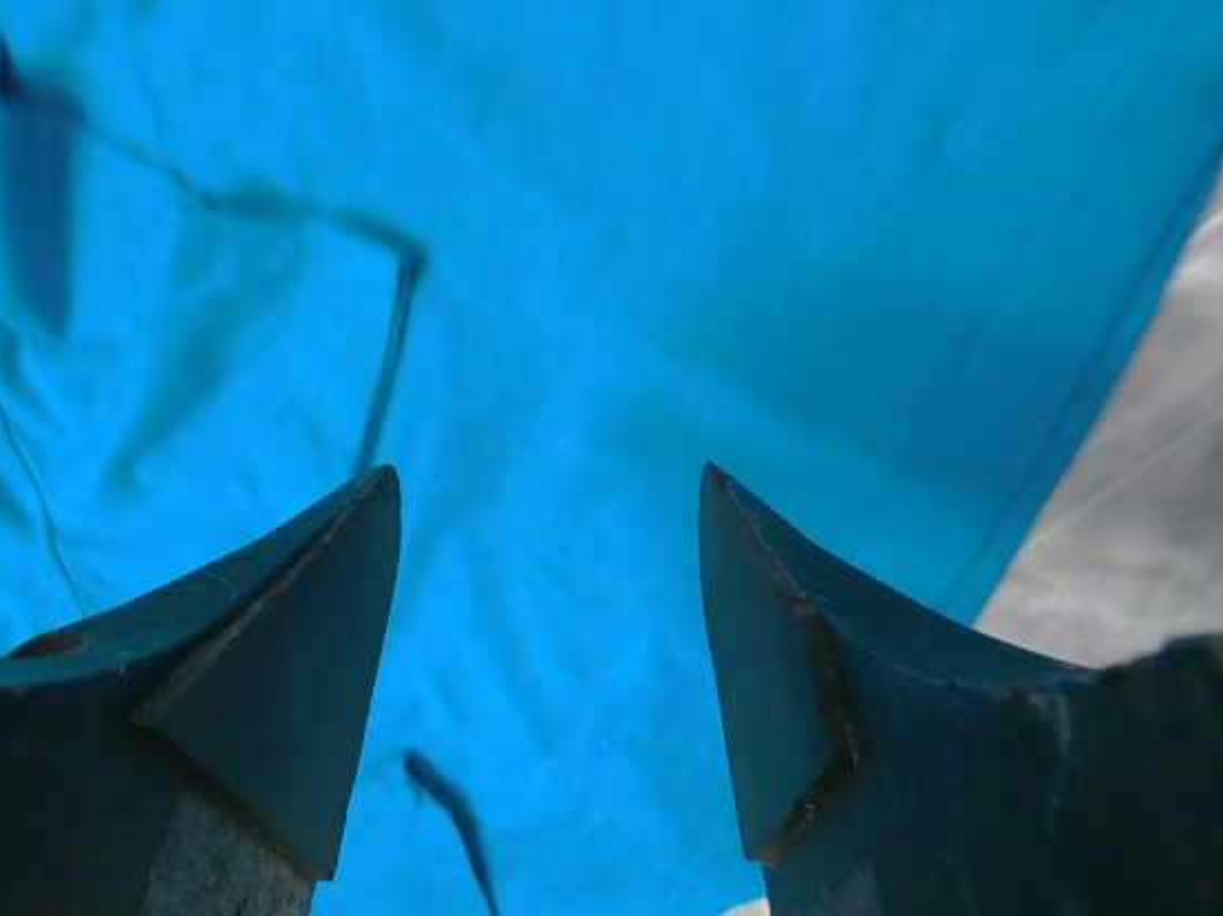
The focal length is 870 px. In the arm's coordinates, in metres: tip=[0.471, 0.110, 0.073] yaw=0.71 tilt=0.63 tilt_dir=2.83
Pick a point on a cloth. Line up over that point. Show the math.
Cloth: pixel (806, 186)
Spot straight below the gripper: (639, 386)
Offset right in the image ≈ 0.033 m
Offset up in the image ≈ 0.046 m
Image right, in the arm's axes = (cos(yaw), sin(yaw)) = (cos(0.71), sin(0.71)) = (0.758, 0.652)
Image up, in the arm's axes = (-sin(yaw), cos(yaw)) = (-0.652, 0.758)
Move = offset right · image right + offset up · image up = 0.033 · (0.758, 0.652) + 0.046 · (-0.652, 0.758) = (-0.005, 0.056) m
New position = tip + move = (0.471, 0.110) + (-0.005, 0.056) = (0.466, 0.166) m
Length of the move = √((-0.005)² + 0.056²) = 0.056 m
Already lined up (within 0.02 m)? 0.056 ≥ 0.02, so no
